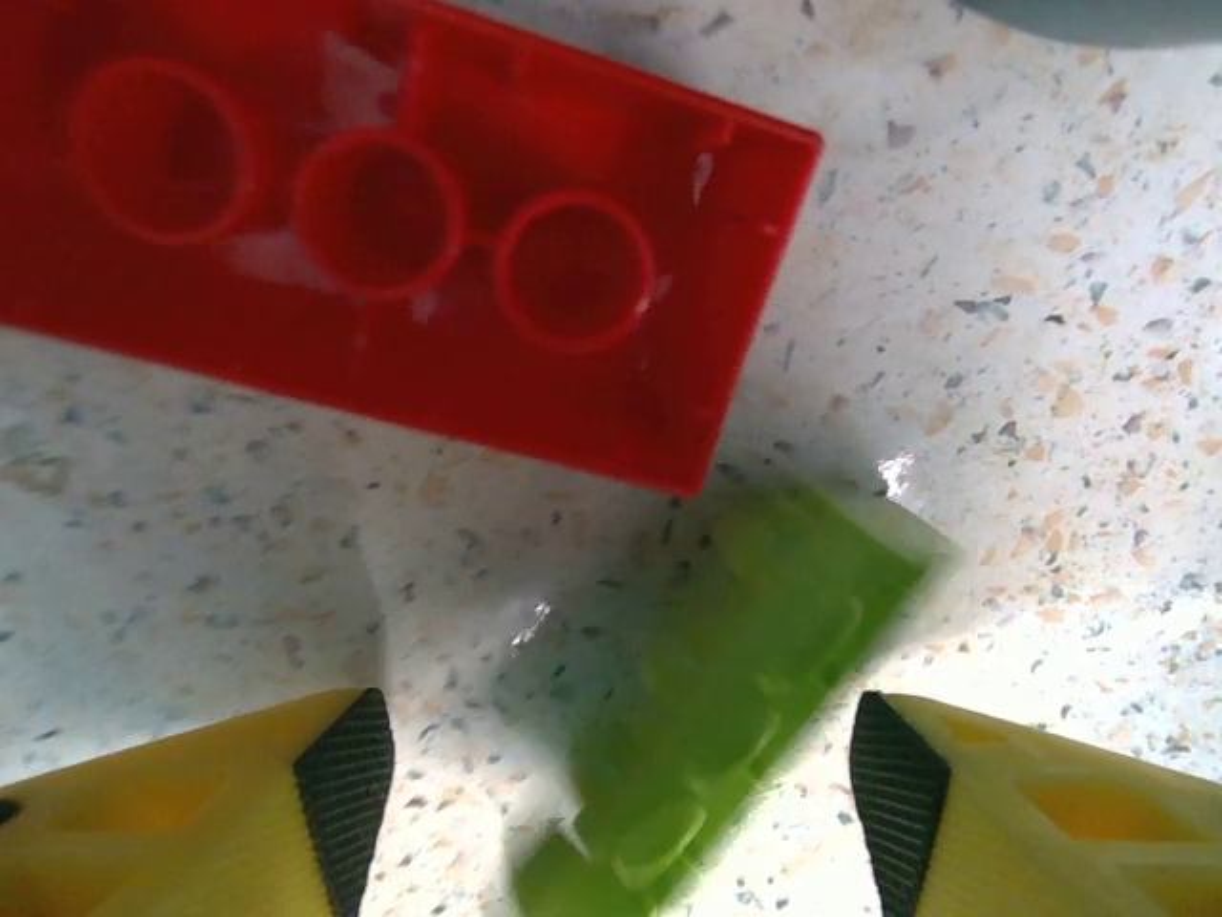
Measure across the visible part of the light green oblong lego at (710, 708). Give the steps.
Real size ~ 2.0 cm
Endpoints: (645, 658), (778, 760)
Apparent size = sqrt((778 - 645)**2 + (760 - 658)**2) = 168 px
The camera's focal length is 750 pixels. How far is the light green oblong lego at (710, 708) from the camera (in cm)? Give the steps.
Distance from the camera = focal length * real size / apparent size = 750 * 2.0 / 168 = 8.9 cm
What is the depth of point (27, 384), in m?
0.080
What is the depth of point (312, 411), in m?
0.084
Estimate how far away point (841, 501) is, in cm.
8.8
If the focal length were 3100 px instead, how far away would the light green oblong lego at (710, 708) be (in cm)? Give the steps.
Distance from the camera = focal length * real size / apparent size = 3100 * 2.0 / 168 = 36.9 cm
